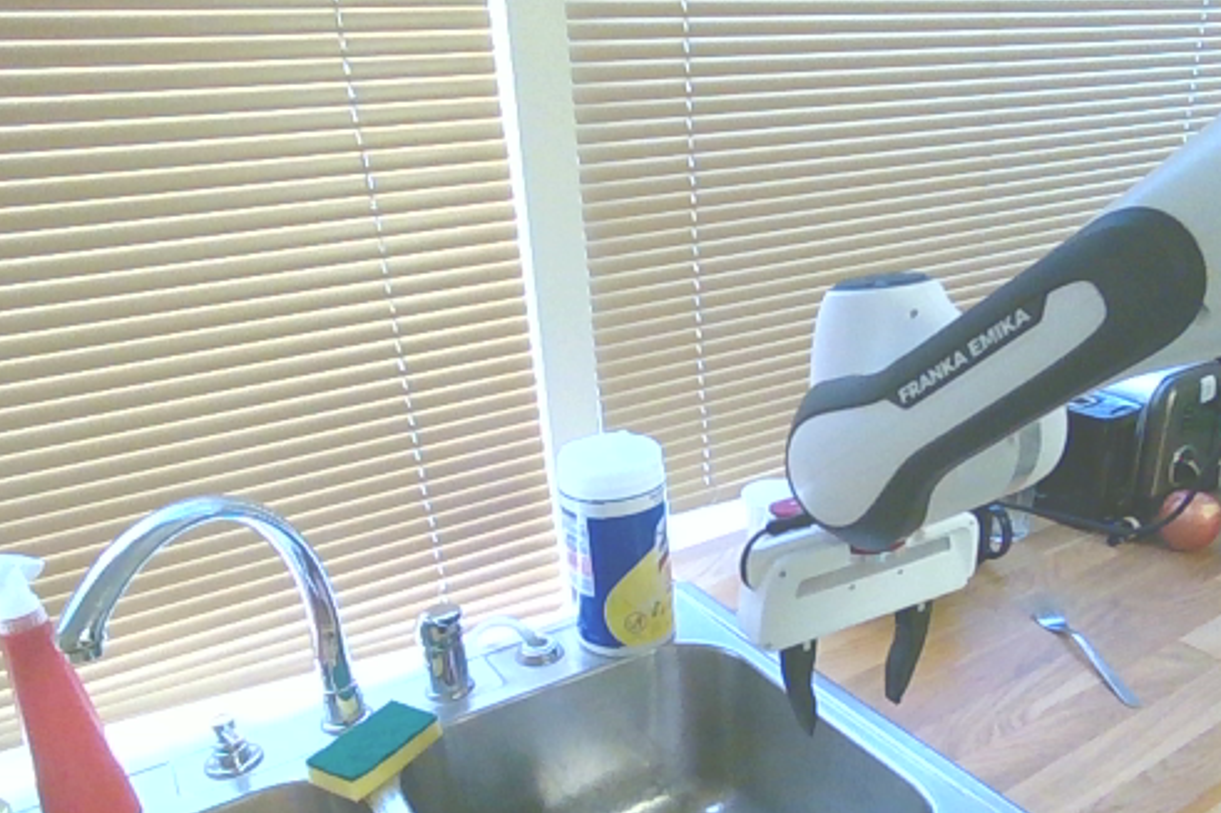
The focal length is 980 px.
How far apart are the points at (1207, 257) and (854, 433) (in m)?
0.186
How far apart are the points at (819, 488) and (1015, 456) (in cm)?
12.0
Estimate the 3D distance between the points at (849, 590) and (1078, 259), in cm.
34.2
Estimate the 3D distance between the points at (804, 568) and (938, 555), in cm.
12.5
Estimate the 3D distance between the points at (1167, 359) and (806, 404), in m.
0.195
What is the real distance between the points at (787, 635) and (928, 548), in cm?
13.3
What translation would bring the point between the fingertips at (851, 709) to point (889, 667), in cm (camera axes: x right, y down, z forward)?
3.3, -3.3, 1.0
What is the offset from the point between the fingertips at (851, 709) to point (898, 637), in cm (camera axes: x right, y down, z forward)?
3.6, -6.0, -1.2
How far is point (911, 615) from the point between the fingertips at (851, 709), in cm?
9.4
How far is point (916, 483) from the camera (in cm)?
51.1
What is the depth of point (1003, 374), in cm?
45.6
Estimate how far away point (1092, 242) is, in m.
0.416
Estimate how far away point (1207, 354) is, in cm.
42.6
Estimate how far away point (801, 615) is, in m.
0.703
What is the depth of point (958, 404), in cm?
47.7
